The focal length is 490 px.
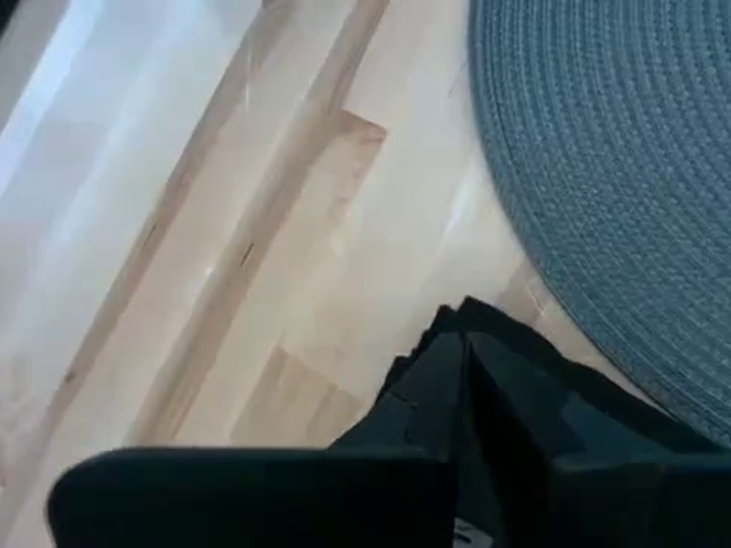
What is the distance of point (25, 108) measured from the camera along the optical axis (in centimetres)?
27.5

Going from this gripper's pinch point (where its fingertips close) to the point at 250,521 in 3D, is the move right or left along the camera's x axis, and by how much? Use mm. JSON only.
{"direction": "left", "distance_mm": 30}

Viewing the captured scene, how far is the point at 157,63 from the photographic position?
250 mm

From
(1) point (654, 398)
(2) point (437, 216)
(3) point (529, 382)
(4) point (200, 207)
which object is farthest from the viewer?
(4) point (200, 207)

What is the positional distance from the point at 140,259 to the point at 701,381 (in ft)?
0.760

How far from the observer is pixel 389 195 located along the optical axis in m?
0.198

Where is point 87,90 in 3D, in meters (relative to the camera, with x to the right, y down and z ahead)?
(-0.139, -0.092, 0.262)

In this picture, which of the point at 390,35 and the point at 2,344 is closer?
the point at 390,35

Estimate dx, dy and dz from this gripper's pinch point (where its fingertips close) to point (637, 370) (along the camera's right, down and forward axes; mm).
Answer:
(71, 13, 50)

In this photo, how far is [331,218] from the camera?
20.5 cm

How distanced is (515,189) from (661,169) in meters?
0.051

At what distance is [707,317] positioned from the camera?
0.501 ft

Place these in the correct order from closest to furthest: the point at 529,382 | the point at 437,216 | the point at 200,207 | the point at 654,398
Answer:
the point at 529,382
the point at 654,398
the point at 437,216
the point at 200,207

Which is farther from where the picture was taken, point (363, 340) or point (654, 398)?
point (363, 340)

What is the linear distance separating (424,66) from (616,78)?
2.95 inches

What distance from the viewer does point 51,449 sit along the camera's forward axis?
23.5 cm

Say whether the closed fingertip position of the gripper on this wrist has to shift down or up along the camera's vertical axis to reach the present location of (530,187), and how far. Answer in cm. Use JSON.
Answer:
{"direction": "up", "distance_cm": 5.2}

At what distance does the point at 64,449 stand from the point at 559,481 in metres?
0.241

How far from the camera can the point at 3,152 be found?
275 millimetres

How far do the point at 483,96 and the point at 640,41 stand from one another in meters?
0.060

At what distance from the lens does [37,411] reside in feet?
0.791

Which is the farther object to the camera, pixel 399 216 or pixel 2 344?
pixel 2 344

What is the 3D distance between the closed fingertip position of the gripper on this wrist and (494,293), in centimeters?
7.7

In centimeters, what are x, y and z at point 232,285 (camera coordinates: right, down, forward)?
(-5.6, 0.5, 21.6)

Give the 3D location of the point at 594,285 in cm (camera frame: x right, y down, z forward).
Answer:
(8.1, 0.4, 16.7)

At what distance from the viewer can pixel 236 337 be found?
8.34 inches

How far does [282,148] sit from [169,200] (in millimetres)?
59
